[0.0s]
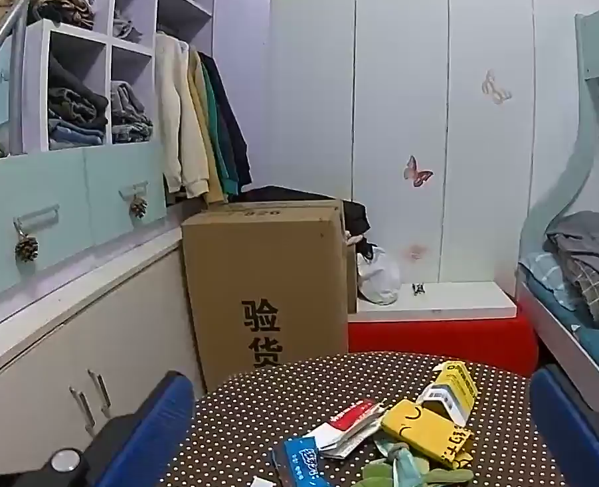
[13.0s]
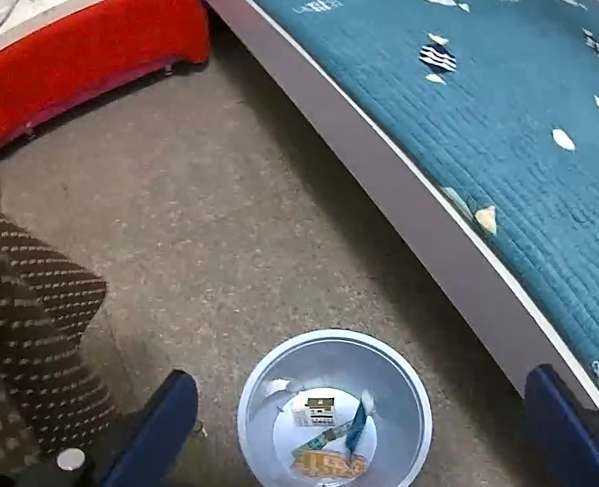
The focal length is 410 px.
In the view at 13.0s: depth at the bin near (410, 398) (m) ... 0.51
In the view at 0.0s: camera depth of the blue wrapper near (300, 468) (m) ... 0.37
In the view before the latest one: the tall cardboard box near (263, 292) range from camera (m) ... 1.12
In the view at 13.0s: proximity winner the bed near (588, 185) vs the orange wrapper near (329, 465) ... bed
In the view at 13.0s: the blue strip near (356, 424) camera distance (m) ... 0.67
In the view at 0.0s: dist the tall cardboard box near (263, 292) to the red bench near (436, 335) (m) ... 0.72
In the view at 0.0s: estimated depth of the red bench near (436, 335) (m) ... 1.44
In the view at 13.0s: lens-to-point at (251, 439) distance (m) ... 0.47
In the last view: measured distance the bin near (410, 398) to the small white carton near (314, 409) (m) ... 0.23
